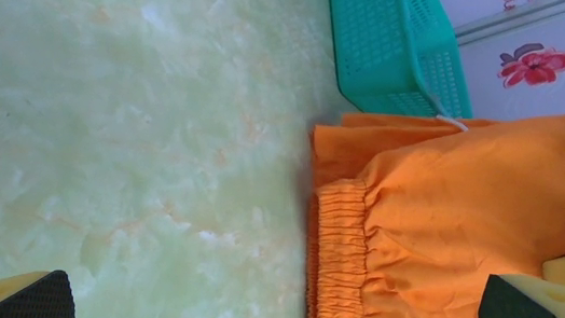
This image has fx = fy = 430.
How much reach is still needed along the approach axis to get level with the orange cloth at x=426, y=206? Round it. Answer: About 21 cm
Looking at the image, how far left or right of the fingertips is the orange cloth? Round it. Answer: Right 12 cm
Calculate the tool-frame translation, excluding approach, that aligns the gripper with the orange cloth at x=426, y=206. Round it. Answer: Right 12 cm, down 15 cm
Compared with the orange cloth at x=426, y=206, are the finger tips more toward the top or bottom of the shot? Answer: Bottom
